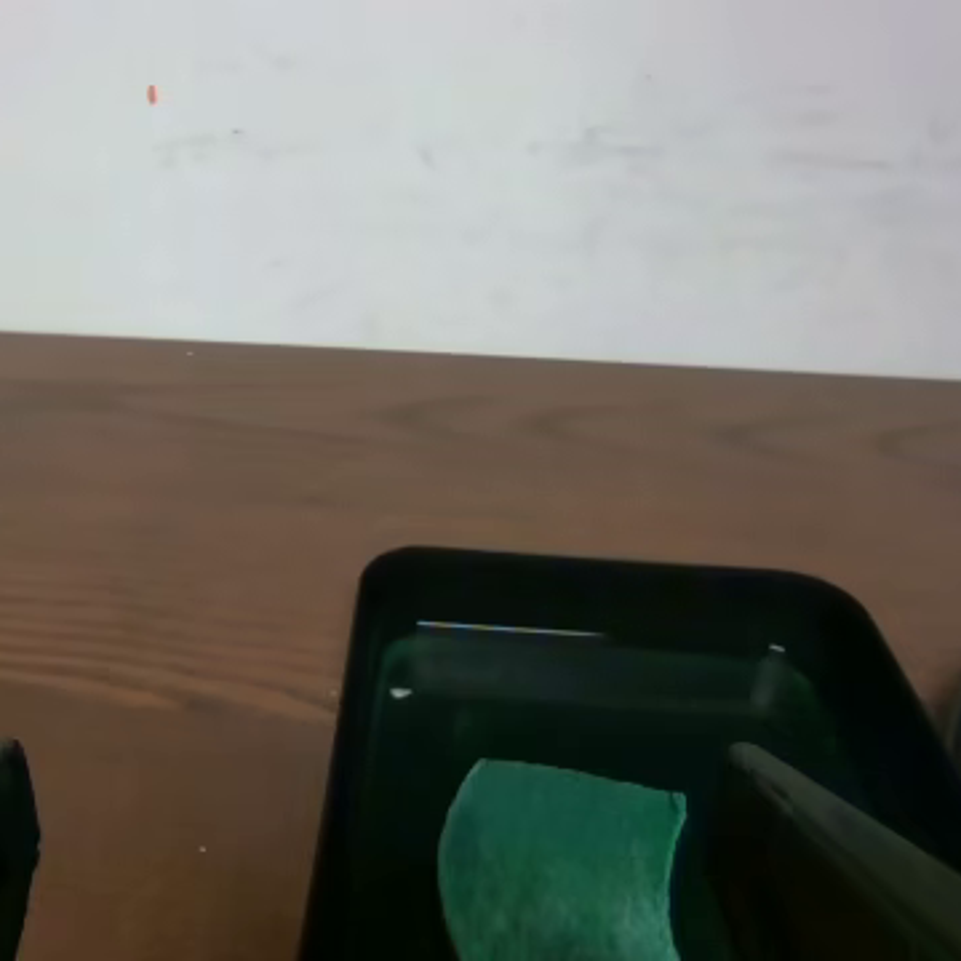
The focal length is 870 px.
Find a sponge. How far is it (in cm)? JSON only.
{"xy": [567, 855], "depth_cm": 23.1}
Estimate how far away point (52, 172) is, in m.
0.565
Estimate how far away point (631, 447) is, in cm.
49.2
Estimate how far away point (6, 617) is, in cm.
36.5
